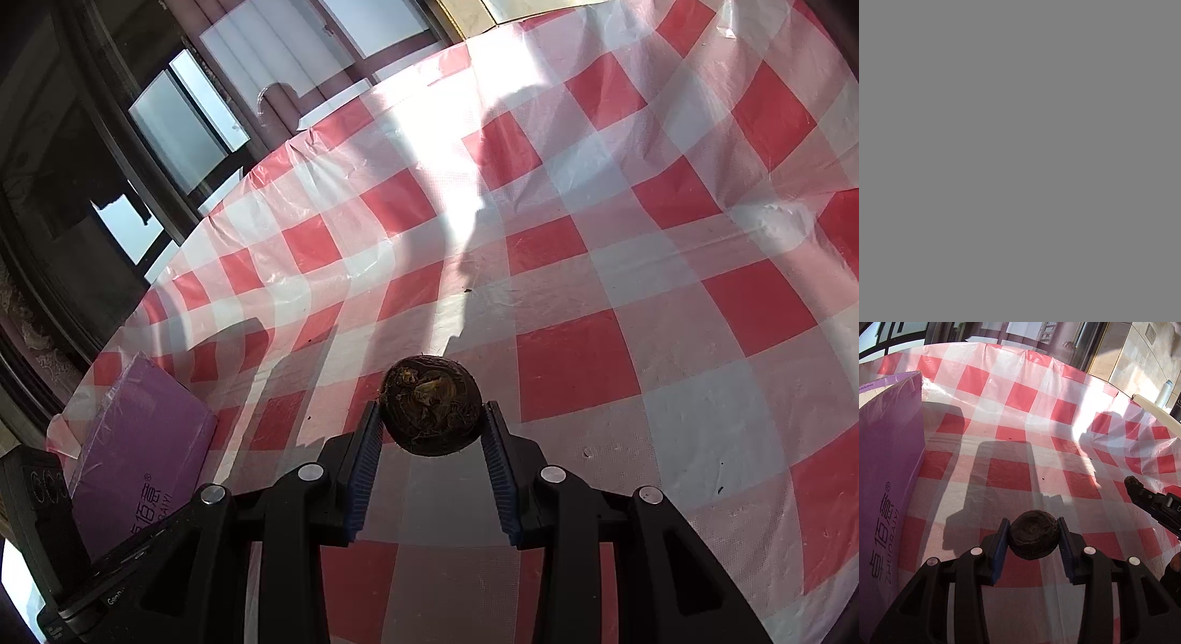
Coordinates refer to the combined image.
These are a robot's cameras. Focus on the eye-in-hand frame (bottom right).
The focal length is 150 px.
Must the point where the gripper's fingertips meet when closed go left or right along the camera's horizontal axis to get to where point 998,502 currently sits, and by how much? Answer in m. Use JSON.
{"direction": "left", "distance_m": 0.035}

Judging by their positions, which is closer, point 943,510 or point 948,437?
point 943,510

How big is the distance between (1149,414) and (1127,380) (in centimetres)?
21.0

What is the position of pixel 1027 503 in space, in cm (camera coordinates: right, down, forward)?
(0.8, 2.3, 17.3)

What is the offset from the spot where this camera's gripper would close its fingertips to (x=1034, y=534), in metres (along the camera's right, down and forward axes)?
(-0.002, -0.002, -0.032)

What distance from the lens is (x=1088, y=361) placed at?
396 mm

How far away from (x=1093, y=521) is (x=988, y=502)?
0.432 ft

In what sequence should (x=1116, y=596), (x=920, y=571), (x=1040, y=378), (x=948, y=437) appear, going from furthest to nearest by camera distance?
1. (x=1040, y=378)
2. (x=948, y=437)
3. (x=1116, y=596)
4. (x=920, y=571)

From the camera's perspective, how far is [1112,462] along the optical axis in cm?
31.3

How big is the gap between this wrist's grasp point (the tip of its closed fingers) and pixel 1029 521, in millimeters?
25

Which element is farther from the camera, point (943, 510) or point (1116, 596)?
point (943, 510)

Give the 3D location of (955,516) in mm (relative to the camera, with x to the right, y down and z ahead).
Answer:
(-65, 34, 141)

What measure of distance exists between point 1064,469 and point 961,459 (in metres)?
0.157

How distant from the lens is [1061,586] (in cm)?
11.2

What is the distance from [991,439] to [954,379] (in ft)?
0.511

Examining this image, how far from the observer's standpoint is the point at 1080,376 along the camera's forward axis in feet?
0.858

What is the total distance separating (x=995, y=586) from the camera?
104 mm

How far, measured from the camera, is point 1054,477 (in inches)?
8.54

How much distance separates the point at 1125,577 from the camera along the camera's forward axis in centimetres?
5.2

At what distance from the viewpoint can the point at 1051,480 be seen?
210mm

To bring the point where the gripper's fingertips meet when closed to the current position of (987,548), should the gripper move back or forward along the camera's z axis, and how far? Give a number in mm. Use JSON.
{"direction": "back", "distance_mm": 48}

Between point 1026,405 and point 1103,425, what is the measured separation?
20.9cm

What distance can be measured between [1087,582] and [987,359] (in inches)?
13.54

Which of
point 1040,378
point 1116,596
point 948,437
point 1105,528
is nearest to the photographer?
point 1116,596

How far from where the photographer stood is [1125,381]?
1.271ft

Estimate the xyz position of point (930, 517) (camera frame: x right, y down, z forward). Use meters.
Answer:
(-0.091, 0.034, 0.132)

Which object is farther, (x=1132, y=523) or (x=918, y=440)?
(x=1132, y=523)
